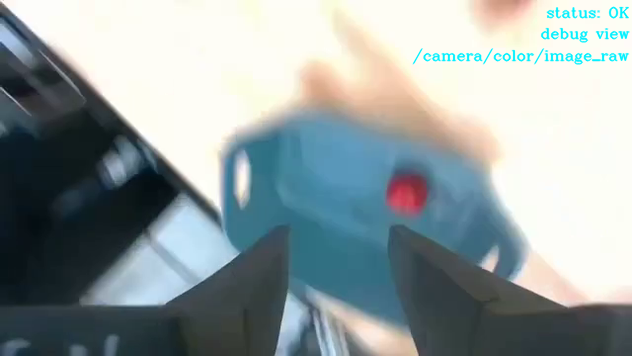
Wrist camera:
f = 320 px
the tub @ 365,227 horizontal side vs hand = right
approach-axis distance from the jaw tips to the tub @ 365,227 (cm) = 11.3
